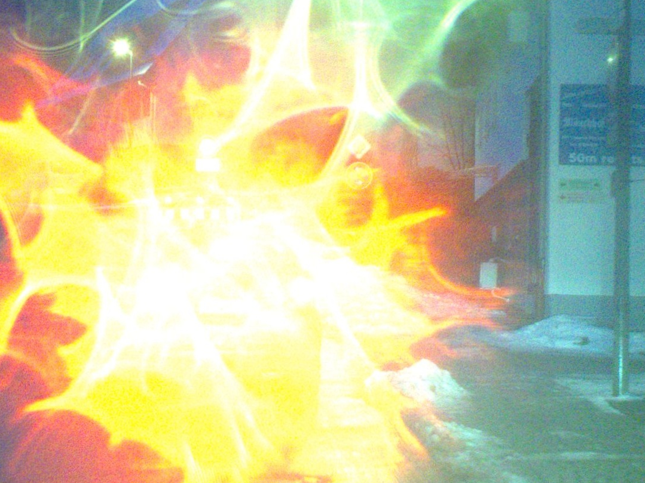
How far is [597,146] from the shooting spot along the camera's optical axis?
26487 mm

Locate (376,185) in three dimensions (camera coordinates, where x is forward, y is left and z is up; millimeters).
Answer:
(44711, -1189, 1207)

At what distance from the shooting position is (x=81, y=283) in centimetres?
1739

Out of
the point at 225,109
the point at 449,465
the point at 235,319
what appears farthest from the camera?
the point at 225,109

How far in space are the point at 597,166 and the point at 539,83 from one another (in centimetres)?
562

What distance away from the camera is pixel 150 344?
1736 cm

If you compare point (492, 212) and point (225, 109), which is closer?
point (492, 212)

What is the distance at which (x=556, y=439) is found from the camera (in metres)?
14.7

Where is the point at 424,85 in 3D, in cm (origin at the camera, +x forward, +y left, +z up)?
(5240, -258, 396)

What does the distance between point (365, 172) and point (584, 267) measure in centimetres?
1856

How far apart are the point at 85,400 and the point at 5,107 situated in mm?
38316

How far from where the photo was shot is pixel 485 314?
98.5 feet

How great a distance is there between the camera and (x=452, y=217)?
37.3 m

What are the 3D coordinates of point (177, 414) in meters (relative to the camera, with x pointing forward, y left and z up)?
(17.23, 1.22, -1.45)

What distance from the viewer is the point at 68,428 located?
16.9 m

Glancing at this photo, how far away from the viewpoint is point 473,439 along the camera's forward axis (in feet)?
47.3

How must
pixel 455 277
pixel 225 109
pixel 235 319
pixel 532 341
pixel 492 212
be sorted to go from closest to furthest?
pixel 235 319, pixel 532 341, pixel 455 277, pixel 492 212, pixel 225 109

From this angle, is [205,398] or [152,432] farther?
[205,398]

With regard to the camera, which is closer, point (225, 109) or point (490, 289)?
point (490, 289)

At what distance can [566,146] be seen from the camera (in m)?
26.6

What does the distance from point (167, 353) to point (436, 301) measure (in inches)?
590

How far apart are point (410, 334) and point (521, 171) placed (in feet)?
31.9

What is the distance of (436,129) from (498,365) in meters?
30.4
